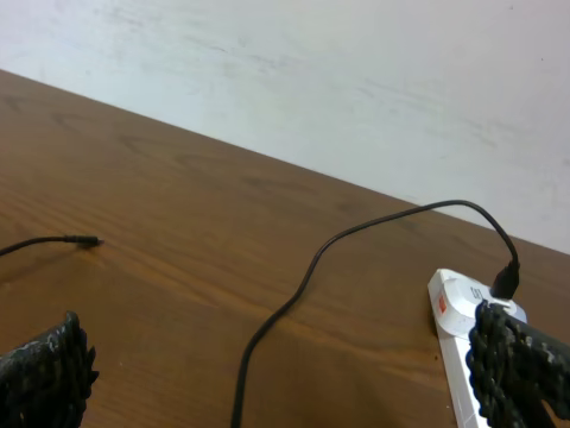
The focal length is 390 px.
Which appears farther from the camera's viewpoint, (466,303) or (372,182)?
(372,182)

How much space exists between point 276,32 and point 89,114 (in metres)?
0.314

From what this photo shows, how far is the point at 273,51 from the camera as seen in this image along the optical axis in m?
0.553

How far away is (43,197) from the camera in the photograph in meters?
0.390

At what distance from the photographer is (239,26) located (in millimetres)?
545

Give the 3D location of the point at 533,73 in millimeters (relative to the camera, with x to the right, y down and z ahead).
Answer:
(324, -184, 509)

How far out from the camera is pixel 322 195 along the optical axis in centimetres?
53.9

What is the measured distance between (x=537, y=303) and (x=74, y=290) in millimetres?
469

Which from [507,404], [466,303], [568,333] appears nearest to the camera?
[507,404]

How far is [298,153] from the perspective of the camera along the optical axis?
0.621 m

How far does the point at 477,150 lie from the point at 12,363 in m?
0.608

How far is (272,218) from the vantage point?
18.11 inches

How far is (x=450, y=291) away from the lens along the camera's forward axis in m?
0.348

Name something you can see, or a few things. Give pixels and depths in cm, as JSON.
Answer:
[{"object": "socket", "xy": [453, 323], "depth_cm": 33.6}]

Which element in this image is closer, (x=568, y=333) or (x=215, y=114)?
(x=568, y=333)

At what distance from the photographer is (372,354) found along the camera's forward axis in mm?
318

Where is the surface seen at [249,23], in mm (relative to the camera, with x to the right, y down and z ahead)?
(-50, -270, 540)

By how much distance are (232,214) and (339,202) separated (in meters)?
0.161
